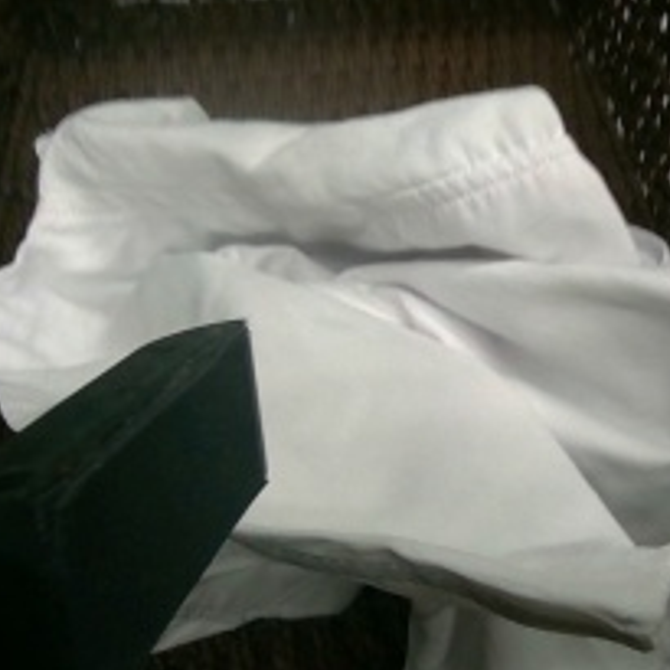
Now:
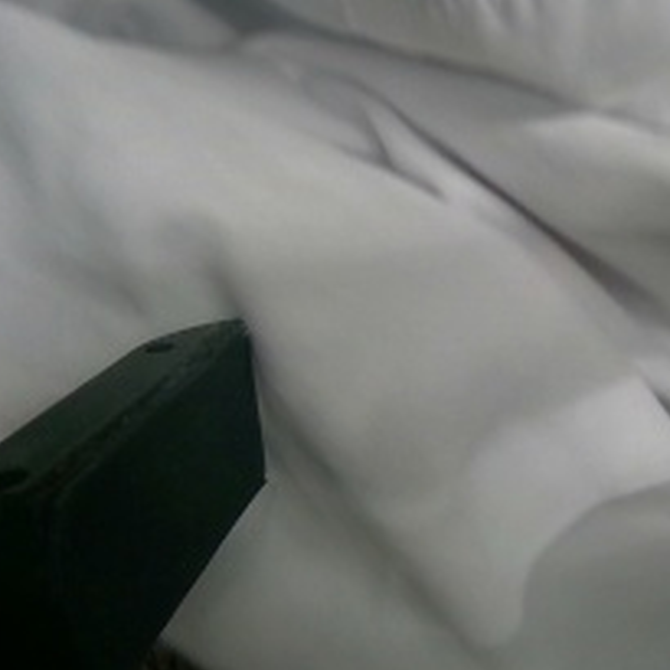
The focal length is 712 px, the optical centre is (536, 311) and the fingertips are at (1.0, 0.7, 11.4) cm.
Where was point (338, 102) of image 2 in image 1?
[385, 296]
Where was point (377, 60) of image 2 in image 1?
[416, 265]
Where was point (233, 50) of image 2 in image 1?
[329, 280]
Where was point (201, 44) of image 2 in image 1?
[312, 279]
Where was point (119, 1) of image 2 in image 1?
[278, 265]
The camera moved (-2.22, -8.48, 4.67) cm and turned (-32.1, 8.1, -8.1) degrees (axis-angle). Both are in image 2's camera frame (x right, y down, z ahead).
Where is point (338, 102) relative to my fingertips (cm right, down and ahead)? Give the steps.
In image 1: (385, 296)
Lens distortion: small
Without the rotation = (385, 296) rotated by (32.1, -8.1, 8.1) degrees = (267, -207)
Shift in y = -207 - 102 = -309 px
Pixels from centre = -207 - 311 = -518 px
Depth = (focal length · move down - pixels from centre · move ahead) / shift = (712 · (-8.48) - (-518) · 4.67) / (-309) = (-6037.76 - (-2419.06)) / (-309) = -3618.7 / (-309) = 11.7 cm
Right of the camera = (x - centre x) · depth / focal length = (338 - 536) · 11.7 / 712 = -3.3 cm
Down from the camera = (y - centre y) · depth / focal length = (102 - 311) · 11.7 / 712 = -3.4 cm
From the fingertips = (right, down, depth) - fingertips = (-3.3, -3.4, 11.7) - (1.0, 0.7, 11.4) = (-4.3, -4.1, 0.3) cm
Between the fingers? no
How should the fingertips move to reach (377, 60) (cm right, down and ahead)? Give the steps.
In image 1: (416, 265)
Lens distortion: small
Without the rotation = (416, 265) rotated by (32.1, -8.1, 8.1) degrees = (307, -247)
Shift in y = -247 - 60 = -307 px
Pixels from centre = -247 - 311 = -558 px
Depth = (focal length · move down - pixels from centre · move ahead) / shift = (712 · (-8.48) - (-558) · 4.67) / (-307) = (-6037.76 - (-2605.86)) / (-307) = -3431.9 / (-307) = 11.2 cm
Right of the camera = (x - centre x) · depth / focal length = (377 - 536) · 11.2 / 712 = -2.5 cm
Down from the camera = (y - centre y) · depth / focal length = (60 - 311) · 11.2 / 712 = -3.9 cm
From the fingertips = (right, down, depth) - fingertips = (-2.5, -3.9, 11.2) - (1.0, 0.7, 11.4) = (-3.5, -4.6, -0.2) cm
Between the fingers? no
